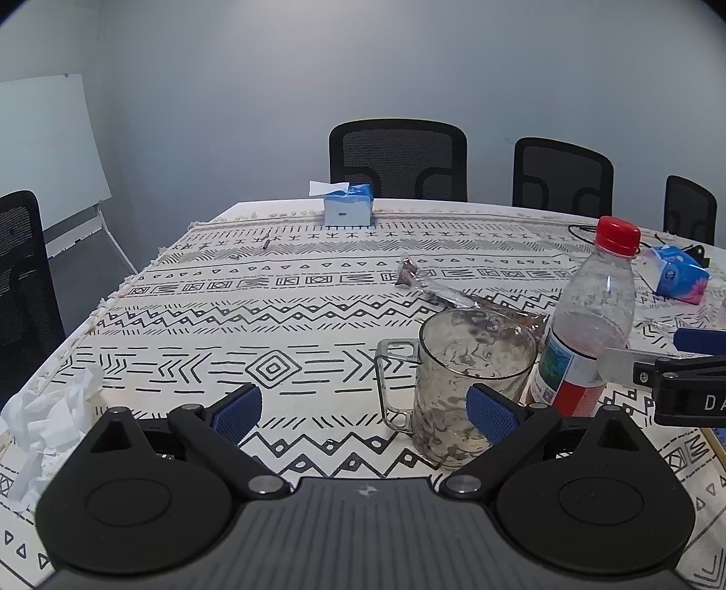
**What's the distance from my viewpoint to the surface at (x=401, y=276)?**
48 cm

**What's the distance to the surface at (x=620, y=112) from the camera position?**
128 cm

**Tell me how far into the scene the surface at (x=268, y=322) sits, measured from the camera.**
41 cm

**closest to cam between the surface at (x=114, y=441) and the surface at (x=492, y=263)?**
the surface at (x=114, y=441)

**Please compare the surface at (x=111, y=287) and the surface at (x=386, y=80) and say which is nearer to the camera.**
the surface at (x=386, y=80)

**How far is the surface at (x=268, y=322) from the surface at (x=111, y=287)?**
198 cm

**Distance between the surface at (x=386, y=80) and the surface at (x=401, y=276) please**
149 cm

